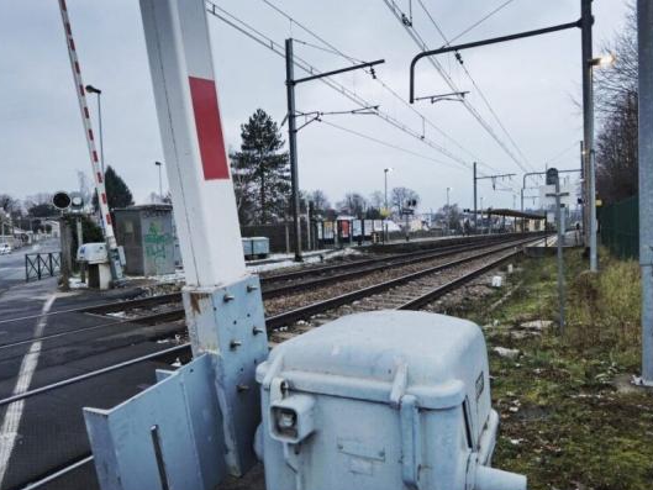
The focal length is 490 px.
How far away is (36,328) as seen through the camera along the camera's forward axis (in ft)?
27.1

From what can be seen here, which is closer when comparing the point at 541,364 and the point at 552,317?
the point at 541,364

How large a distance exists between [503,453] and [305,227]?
32.7 m

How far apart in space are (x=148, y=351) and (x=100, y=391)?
175 centimetres

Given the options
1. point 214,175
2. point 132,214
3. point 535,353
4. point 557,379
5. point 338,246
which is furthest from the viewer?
point 338,246

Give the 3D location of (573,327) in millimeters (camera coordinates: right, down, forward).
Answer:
(3465, 1163, 6928)

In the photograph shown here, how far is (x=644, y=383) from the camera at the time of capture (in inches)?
185

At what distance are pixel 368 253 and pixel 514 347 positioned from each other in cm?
2400

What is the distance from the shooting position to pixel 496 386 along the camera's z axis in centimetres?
486

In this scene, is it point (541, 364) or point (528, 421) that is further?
point (541, 364)

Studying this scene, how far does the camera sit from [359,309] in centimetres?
1002

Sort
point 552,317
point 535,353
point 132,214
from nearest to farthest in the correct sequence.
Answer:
point 535,353, point 552,317, point 132,214

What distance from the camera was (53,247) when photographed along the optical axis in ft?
229

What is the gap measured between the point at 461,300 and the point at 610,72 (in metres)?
15.5

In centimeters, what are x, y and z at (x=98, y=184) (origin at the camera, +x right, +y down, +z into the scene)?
(-597, -158, 1276)

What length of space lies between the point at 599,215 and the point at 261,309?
3001cm

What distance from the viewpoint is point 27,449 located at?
3.64 m

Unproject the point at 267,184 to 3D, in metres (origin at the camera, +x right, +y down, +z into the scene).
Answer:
(-6.64, -6.75, 54.85)

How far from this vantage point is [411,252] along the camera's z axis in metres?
31.0

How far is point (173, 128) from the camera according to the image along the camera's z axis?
7.28 feet

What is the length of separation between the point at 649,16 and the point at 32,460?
258 inches

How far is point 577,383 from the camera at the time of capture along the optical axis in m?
4.85

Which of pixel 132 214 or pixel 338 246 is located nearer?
pixel 132 214
